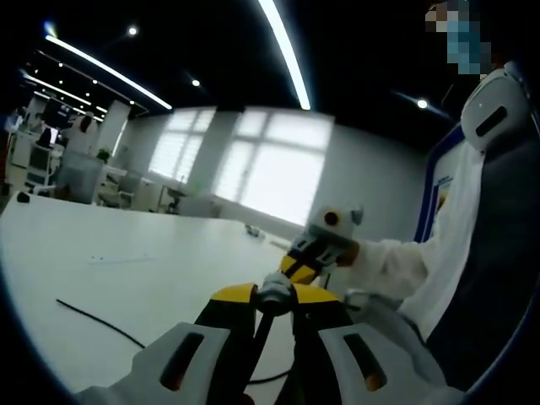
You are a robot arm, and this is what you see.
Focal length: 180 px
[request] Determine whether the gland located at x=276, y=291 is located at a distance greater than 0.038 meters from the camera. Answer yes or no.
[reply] Yes.
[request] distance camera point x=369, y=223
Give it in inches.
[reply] 83.0
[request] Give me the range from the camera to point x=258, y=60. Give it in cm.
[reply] 187.8
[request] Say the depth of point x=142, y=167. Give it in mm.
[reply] 3626
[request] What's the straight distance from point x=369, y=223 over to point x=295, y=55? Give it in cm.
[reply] 218.5
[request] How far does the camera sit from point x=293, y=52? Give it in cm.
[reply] 126.2
